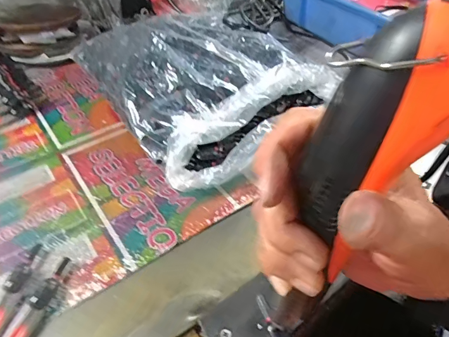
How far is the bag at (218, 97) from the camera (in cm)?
47.8
